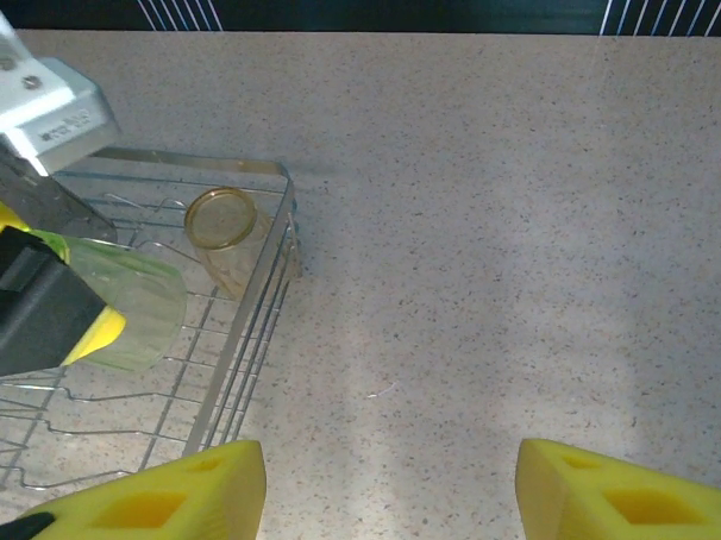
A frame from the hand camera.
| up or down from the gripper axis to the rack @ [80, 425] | down |
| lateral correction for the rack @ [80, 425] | left |
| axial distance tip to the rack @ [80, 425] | 9.3 in |
